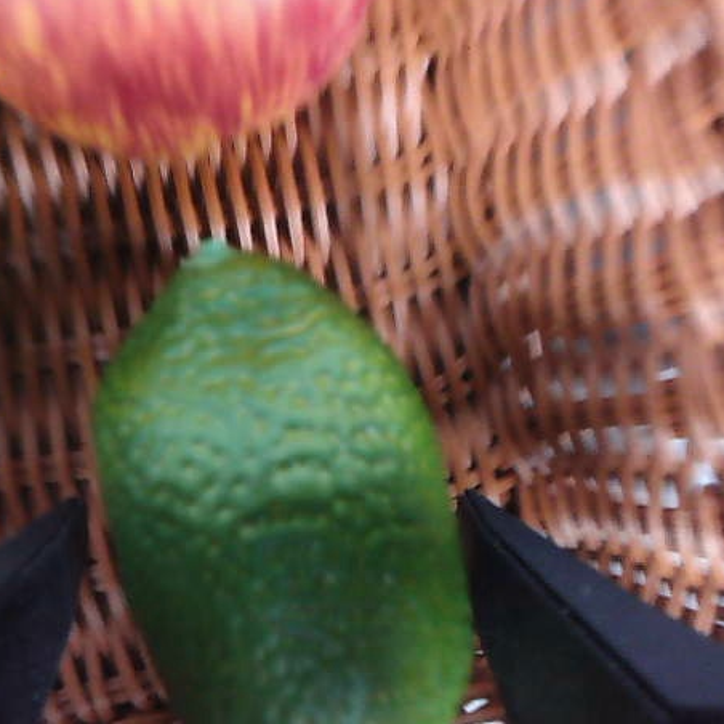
### State the distance between the gripper fingertips and the basket located at 583,277.
6.7 cm

### my fingertips and the red apple located at 141,37: how far apart?
7.7 cm

### How far are the tips of the gripper jaws from the avocado located at 279,490?
2.9 cm

